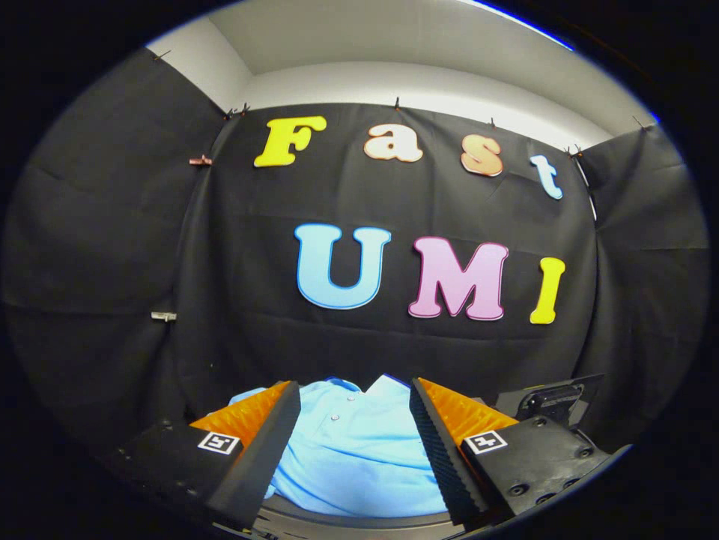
<question>What's the distance from my viewpoint to the booth wall located at (247, 301)? (in cm) Answer in a sentence.</question>
<answer>Seen from the camera, the booth wall located at (247, 301) lies at a depth of 81.1 cm.</answer>
<question>Find the real distance, not the image one, between point (207, 250) and the booth wall located at (247, 301). (in cm) Answer in a sentence.</question>
<answer>The Euclidean distance from point (207, 250) to the booth wall located at (247, 301) measures 30.6 cm.</answer>
<question>Could you estimate how far point (266, 155) is from the camera? (in cm) Answer in a sentence.</question>
<answer>From where the picture was taken, point (266, 155) is about 86.6 cm away.</answer>
<question>Point (467, 139) is how far from the camera? (in cm) Answer in a sentence.</question>
<answer>The camera sees point (467, 139) at a depth of 87.1 cm.</answer>
